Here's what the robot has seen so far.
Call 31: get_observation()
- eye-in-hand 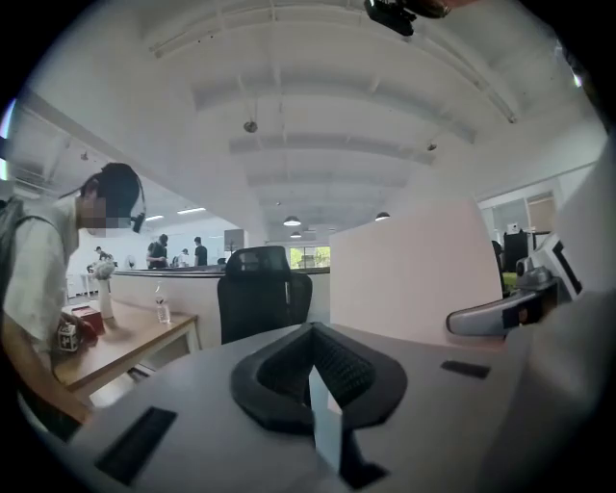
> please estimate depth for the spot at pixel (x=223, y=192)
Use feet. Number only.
9.4
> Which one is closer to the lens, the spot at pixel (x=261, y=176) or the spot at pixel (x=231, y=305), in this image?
spot at pixel (x=231, y=305)
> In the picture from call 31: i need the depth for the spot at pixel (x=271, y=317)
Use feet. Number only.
2.2
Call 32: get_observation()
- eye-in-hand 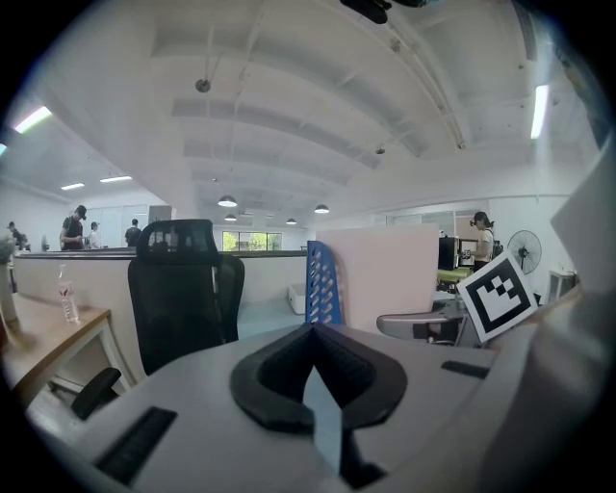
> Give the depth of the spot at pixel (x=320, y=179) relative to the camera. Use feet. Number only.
14.1
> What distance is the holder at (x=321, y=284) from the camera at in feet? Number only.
0.9
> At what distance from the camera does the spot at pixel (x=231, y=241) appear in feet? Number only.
17.6
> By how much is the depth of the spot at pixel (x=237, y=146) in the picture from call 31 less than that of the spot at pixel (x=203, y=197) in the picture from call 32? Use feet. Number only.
6.3
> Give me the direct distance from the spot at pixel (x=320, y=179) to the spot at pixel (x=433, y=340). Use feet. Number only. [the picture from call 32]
15.6
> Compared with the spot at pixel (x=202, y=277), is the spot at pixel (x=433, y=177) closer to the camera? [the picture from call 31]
no
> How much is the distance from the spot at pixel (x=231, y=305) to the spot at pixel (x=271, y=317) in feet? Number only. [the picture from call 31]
0.7
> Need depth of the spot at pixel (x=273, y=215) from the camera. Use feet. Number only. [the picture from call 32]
19.1
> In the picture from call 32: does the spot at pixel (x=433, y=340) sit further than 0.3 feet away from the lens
yes
